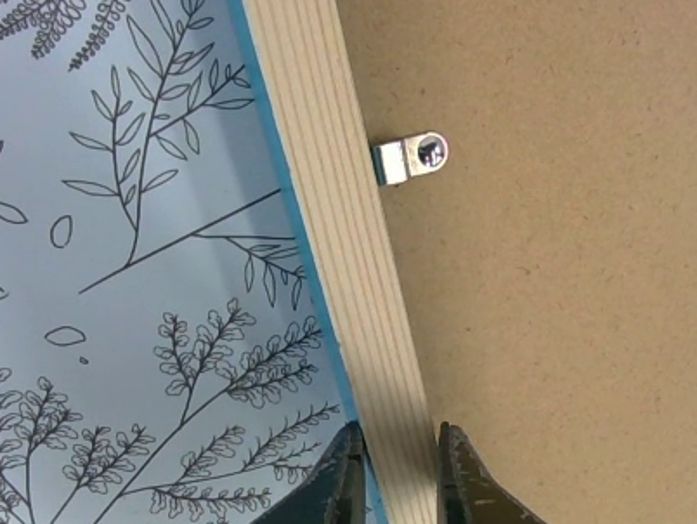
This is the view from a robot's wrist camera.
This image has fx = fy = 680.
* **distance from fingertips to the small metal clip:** 2.4 inches
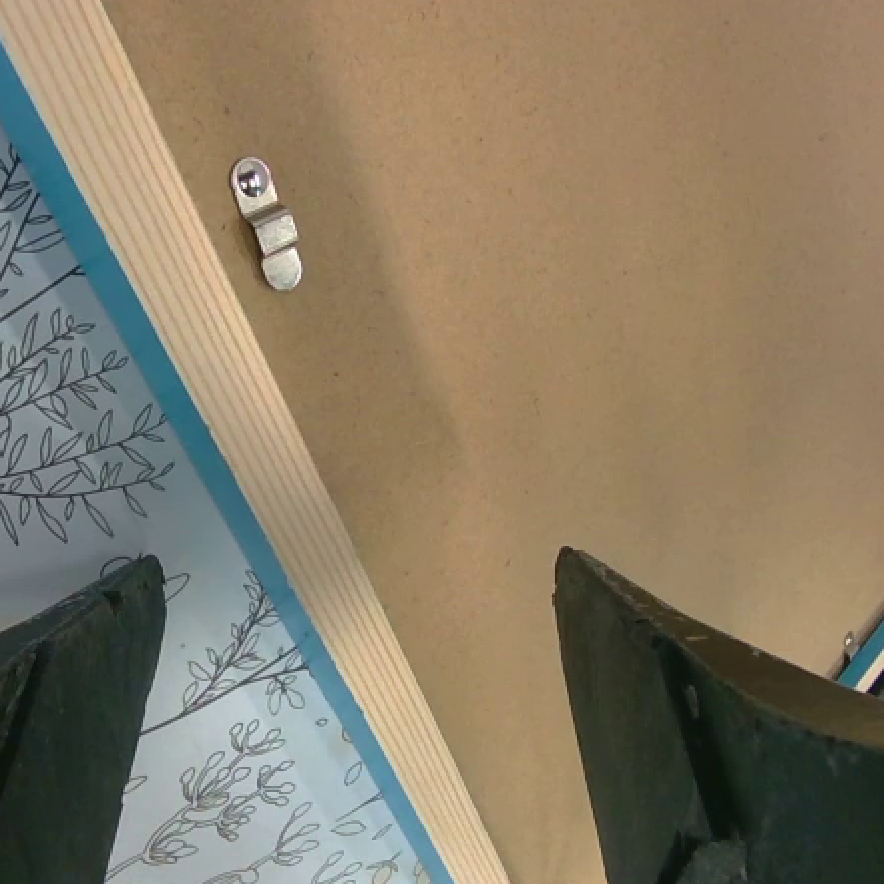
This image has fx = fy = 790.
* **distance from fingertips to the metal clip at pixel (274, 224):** 2.6 inches
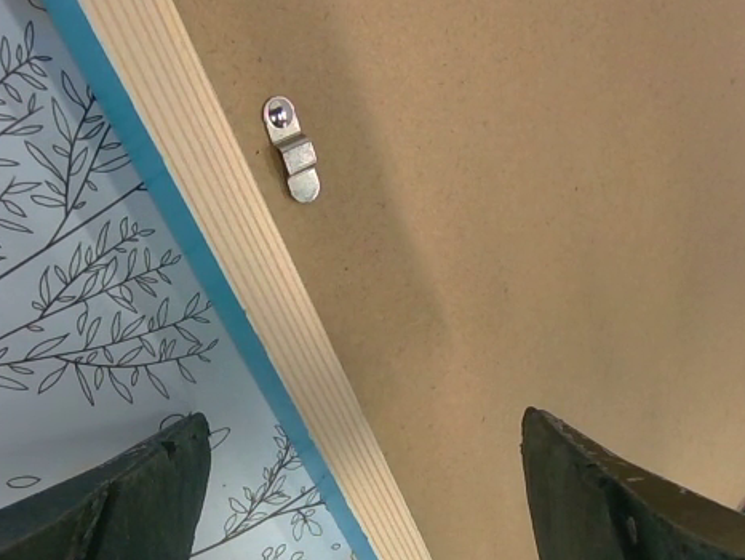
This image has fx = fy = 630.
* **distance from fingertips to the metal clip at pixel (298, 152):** 2.5 inches
